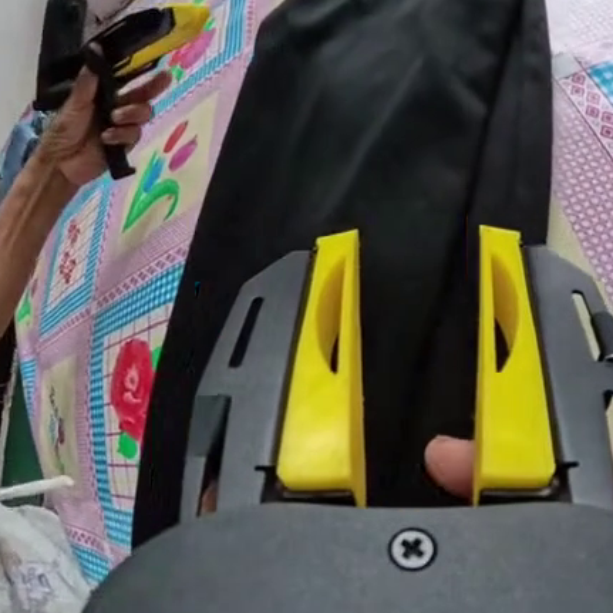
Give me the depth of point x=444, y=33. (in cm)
20.5 cm
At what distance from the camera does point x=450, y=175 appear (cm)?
18.7 cm
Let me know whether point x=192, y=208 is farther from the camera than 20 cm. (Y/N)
Y
